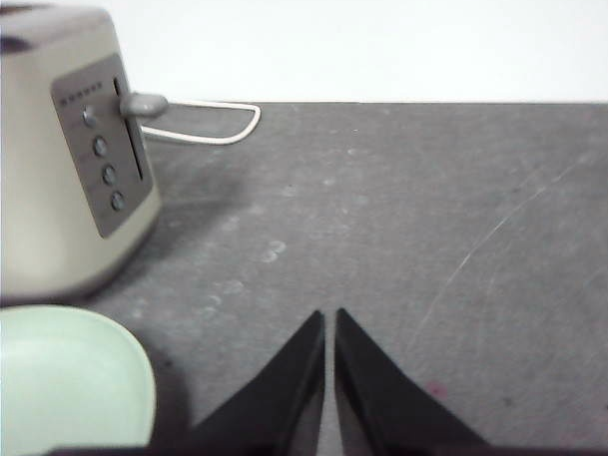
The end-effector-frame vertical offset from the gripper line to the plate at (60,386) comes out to 4.5 inches down.
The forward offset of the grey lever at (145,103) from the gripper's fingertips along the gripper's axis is 8.8 inches.
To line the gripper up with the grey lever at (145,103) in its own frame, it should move 5.1 inches to the left and 1.2 inches up.
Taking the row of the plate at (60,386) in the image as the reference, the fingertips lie above it.
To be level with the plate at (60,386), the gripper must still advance 4.1 inches.
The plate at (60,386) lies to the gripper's left.
